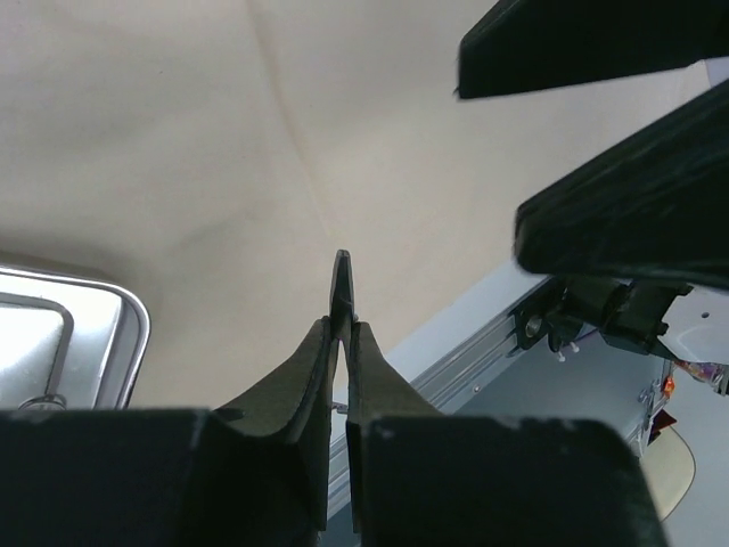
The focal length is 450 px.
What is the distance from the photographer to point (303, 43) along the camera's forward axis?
0.954 feet

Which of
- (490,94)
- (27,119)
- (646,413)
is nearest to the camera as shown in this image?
(490,94)

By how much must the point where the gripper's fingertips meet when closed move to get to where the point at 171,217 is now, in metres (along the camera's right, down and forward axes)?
(-0.115, -0.056, 0.131)

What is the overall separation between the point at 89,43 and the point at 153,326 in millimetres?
168

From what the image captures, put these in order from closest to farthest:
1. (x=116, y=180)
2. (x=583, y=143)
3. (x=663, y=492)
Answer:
(x=116, y=180) → (x=583, y=143) → (x=663, y=492)

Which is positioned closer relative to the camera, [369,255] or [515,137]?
[369,255]

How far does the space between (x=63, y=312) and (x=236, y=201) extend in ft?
0.405

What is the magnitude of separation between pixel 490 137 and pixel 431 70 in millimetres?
94

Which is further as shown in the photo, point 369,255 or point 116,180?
point 369,255

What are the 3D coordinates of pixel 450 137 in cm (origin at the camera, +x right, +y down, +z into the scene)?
(7.6, -12.2, 38.5)

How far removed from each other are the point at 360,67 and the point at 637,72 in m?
0.239

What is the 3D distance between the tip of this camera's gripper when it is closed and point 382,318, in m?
0.263

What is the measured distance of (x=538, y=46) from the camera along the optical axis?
10.6 cm

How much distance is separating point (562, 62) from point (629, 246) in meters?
0.061

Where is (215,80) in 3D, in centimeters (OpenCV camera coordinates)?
(-8.9, -12.0, 26.9)

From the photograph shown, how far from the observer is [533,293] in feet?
1.769

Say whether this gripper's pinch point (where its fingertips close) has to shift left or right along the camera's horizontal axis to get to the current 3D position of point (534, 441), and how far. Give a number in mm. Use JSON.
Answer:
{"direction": "right", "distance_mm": 17}

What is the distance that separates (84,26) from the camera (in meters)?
0.227

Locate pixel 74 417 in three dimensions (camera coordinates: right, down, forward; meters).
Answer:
(-0.022, 0.010, 0.033)

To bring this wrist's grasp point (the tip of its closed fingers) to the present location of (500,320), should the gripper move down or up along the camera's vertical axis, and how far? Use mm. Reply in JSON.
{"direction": "down", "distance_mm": 32}

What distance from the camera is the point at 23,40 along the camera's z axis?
0.709 feet

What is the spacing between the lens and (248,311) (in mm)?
332

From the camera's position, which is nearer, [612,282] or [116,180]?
[116,180]

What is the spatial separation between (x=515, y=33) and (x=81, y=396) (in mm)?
311

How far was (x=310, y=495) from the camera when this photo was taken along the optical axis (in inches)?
2.72

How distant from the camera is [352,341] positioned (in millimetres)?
122

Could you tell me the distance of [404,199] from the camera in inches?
14.96
